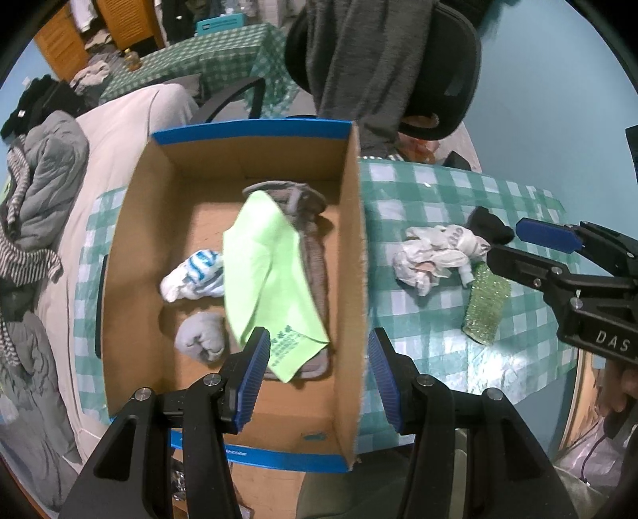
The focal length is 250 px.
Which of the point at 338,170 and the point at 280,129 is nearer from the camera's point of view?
the point at 280,129

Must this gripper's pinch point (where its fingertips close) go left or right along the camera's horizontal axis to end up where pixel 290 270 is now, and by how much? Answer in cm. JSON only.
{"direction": "left", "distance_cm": 2.7}

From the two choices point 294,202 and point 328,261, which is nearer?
point 294,202

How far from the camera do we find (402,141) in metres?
0.821

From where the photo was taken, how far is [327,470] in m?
0.139

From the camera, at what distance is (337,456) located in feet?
0.523

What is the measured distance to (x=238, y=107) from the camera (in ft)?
3.956

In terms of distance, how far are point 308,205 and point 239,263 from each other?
92mm

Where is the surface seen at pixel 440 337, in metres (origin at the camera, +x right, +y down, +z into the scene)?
(0.158, 0.088, 0.277)

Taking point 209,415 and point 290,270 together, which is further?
point 290,270

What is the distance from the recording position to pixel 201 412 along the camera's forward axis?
6.1 centimetres

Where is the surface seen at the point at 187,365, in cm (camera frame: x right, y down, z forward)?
(-16.0, 11.8, 25.4)

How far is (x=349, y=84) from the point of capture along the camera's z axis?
1.498ft

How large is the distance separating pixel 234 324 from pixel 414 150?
898 mm

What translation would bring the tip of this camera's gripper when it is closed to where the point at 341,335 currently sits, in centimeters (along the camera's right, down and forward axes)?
(2.4, 3.2, 11.1)

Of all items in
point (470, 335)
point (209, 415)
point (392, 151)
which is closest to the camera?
point (209, 415)

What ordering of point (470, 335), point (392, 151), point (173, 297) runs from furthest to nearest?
1. point (392, 151)
2. point (470, 335)
3. point (173, 297)

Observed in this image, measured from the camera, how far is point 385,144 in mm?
549

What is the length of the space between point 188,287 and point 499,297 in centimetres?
40.1

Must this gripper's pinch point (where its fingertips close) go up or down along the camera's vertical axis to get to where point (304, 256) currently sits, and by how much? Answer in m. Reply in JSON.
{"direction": "up", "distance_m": 0.047}

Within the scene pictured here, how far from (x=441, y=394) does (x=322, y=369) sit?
19.0 cm

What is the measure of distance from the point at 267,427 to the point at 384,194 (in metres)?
0.319

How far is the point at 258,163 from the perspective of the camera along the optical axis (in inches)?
10.64

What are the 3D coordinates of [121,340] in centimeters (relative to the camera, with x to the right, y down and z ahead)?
(-19.7, 7.1, 17.8)

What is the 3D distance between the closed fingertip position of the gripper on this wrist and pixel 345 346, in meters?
0.100

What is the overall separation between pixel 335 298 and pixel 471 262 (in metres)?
0.206

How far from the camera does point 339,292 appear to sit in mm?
271
